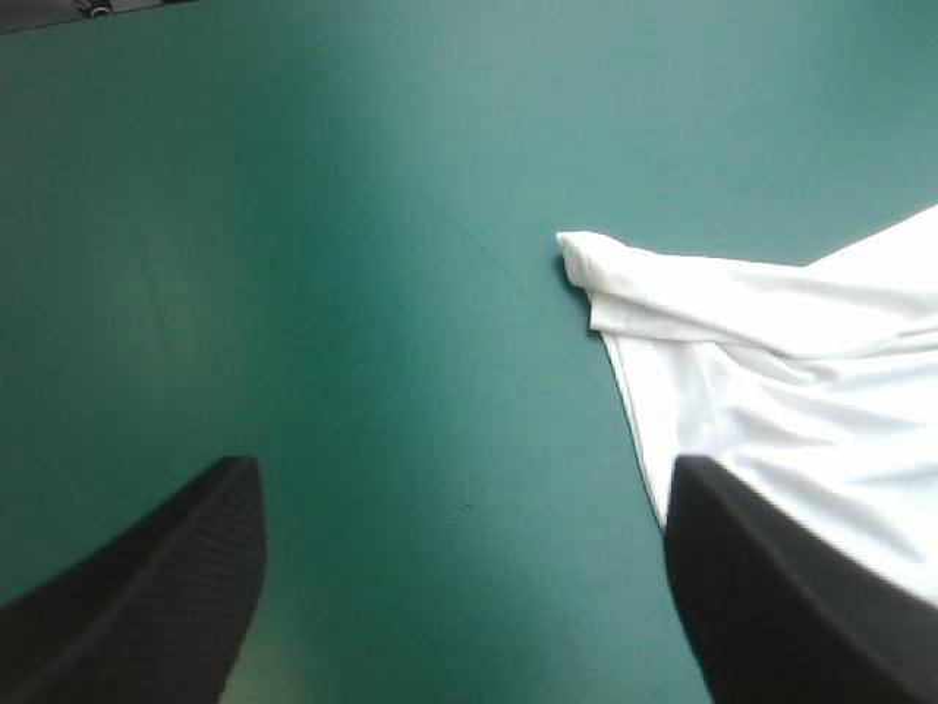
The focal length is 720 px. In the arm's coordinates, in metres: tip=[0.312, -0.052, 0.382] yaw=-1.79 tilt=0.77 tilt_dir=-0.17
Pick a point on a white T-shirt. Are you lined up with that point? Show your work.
White T-shirt: at (793, 374)
Spot straight below the gripper: (500, 590)
Offset right in the picture ≈ 0.178 m
Offset up in the picture ≈ 0.115 m
Picture right, in the arm's axes = (cos(yaw), sin(yaw)) = (cos(-1.79), sin(-1.79)) = (-0.217, -0.976)
Picture up, in the arm's axes = (-sin(yaw), cos(yaw)) = (0.976, -0.217)
Move = offset right × picture right + offset up × picture up = 0.178 × (-0.217, -0.976) + 0.115 × (0.976, -0.217) = (0.074, -0.199) m
Target = tip + move = (0.312, -0.052) + (0.074, -0.199) = (0.386, -0.251) m
Distance to move = √(0.074² + (-0.199)²) = 0.212 m
Lined up (within 0.02 m)? 0.212 ≥ 0.02, so no
